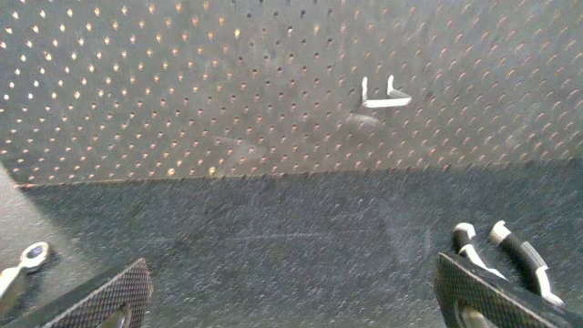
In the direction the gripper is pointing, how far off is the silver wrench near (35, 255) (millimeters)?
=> around 132 millimeters
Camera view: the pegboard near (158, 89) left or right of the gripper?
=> left
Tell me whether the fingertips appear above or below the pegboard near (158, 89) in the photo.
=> below
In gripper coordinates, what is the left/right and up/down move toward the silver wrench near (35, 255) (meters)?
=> left: 0.258 meters; down: 0.136 meters
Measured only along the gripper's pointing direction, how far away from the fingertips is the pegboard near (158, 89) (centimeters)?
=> around 24.1 centimeters
